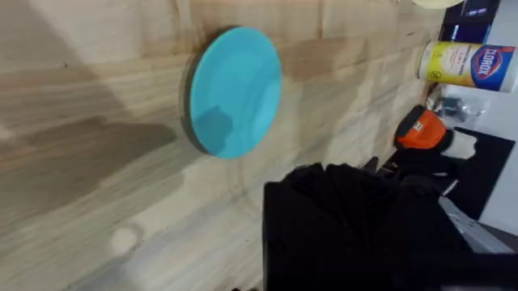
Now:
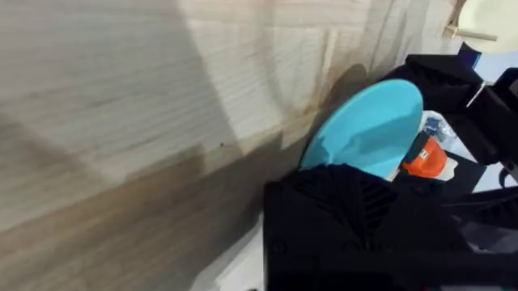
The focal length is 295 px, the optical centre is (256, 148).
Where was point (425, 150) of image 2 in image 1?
[419, 123]
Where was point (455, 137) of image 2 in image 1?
[477, 114]
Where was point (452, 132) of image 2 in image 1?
[472, 111]
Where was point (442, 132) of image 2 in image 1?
[462, 111]
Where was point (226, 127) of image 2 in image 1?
[65, 49]
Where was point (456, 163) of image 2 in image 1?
[473, 139]
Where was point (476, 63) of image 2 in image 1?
[487, 36]
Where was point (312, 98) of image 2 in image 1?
[176, 40]
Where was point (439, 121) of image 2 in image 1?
[458, 100]
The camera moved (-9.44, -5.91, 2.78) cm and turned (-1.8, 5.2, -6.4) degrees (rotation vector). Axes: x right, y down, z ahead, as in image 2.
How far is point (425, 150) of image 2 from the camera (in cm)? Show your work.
Same point in image 1: (419, 123)
Lens distortion: small
With the camera's turn undone = (419, 123) rotated by (1.8, -5.2, 6.4) degrees = (388, 131)
Disparity in x = 388 - 425 = -37 px
Pixels from centre = 388 - 256 = 132 px
Depth = (focal length × move right - pixels from centre × move ahead) / disparity = (295 × (-9.44) - 132 × 2.78) / (-37) = (-2784.8 - 366.96) / (-37) = -3151.76 / (-37) = 85.2 cm
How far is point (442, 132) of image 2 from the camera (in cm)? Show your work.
Same point in image 1: (462, 111)
Lens distortion: small
With the camera's turn undone = (462, 111) rotated by (1.8, -5.2, 6.4) degrees = (428, 124)
Disparity in x = 428 - 442 = -14 px
Pixels from centre = 428 - 256 = 172 px
Depth = (focal length × move right - pixels from centre × move ahead) / disparity = (295 × (-9.44) - 172 × 2.78) / (-14) = (-2784.8 - 478.16) / (-14) = -3262.96 / (-14) = 233.1 cm
